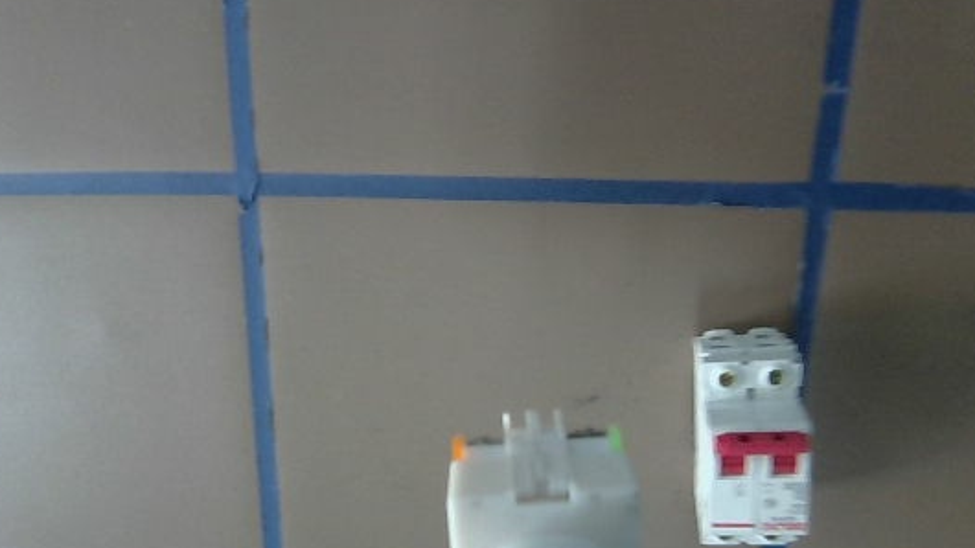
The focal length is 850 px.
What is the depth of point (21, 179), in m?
0.392
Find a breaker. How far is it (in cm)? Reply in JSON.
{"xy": [753, 427], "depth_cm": 31.1}
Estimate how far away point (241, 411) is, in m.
0.405
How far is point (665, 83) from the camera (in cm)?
32.9
